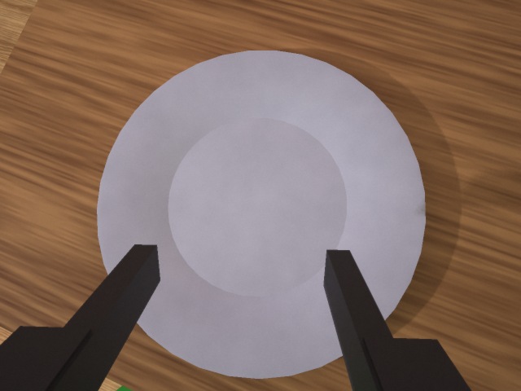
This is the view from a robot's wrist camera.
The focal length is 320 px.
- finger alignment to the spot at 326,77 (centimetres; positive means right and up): (5, 8)
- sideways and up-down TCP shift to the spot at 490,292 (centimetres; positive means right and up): (16, -5)
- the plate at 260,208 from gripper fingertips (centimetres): 9
